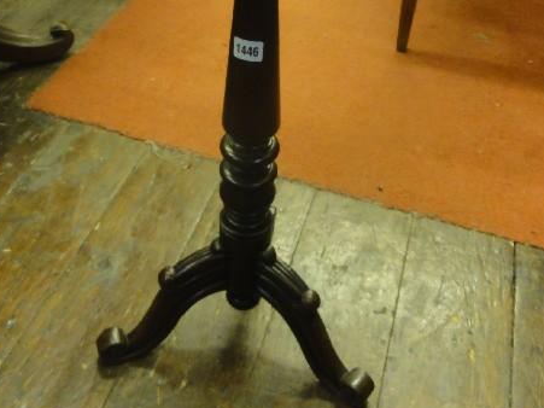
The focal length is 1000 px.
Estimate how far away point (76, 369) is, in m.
1.126
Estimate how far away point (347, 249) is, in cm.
130.5
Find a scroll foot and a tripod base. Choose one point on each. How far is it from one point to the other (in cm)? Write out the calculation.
Scroll foot: at (313, 333), depth ≈ 108.2 cm
Tripod base: at (268, 289), depth ≈ 108.5 cm
Difference across the image ≈ 6.8 cm
Depth difference = 108.5 - 108.2 = 0.3 cm
Distance = √(difference across the image² + depth difference²) = √(6.8² + 0.3²) = 6.8 cm
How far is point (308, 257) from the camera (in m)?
1.291
